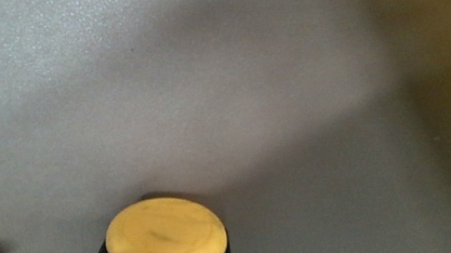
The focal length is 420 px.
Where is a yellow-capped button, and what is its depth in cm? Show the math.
Location: (166, 240)
Opposite edges: (106, 240), (226, 240)
Size in the image = 226 − 106 = 120 px
Real size ≈ 3.9 cm
Distance from the camera = focal length × real size ÷ size in the image = 420 × 3.9 ÷ 120 = 13.7 cm
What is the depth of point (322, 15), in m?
0.136
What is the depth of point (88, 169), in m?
0.156
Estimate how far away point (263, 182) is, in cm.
15.3
